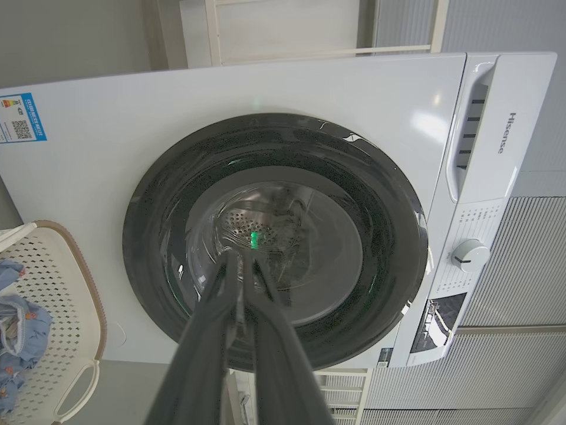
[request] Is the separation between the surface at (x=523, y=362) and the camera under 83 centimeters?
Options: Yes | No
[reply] No
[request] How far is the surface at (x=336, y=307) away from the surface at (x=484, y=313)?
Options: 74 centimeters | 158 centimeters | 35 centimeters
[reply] 158 centimeters
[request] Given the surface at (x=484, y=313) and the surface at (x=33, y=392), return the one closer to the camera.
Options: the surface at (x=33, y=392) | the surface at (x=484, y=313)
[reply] the surface at (x=33, y=392)
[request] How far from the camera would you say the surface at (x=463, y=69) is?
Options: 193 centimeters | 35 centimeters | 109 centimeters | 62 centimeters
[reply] 35 centimeters
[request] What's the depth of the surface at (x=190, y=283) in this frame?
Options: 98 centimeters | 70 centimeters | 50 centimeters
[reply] 50 centimeters
